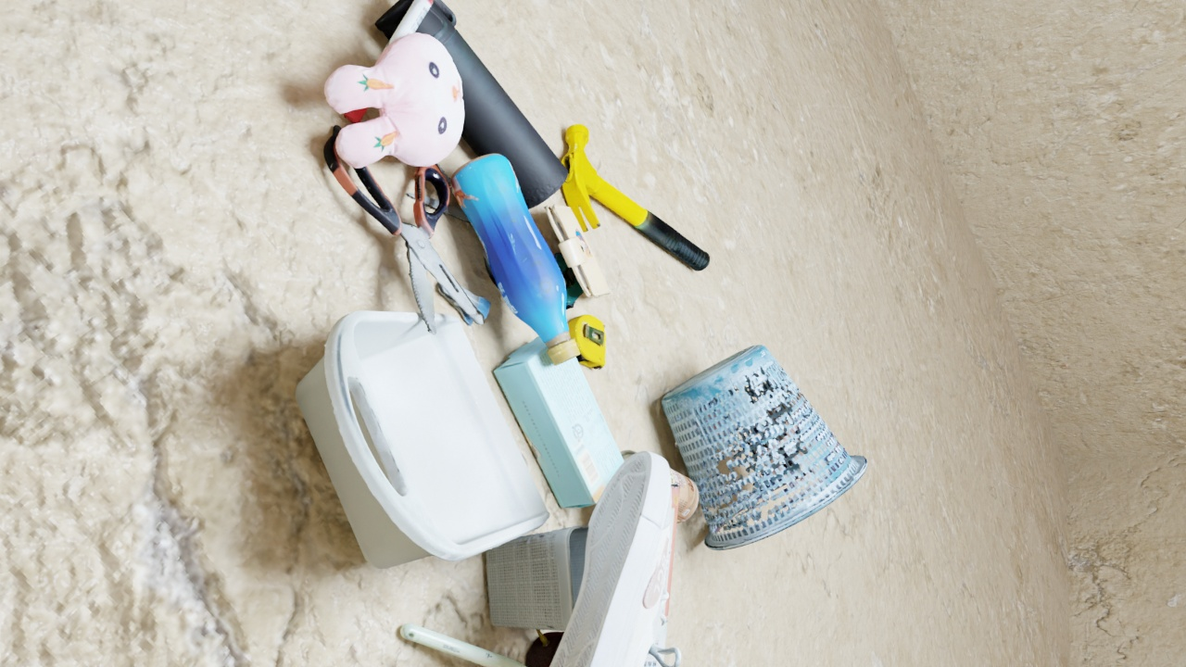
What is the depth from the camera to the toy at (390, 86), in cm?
78.1
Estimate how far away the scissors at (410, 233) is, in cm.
78.5
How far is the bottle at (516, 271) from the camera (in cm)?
85.5
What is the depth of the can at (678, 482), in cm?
99.4
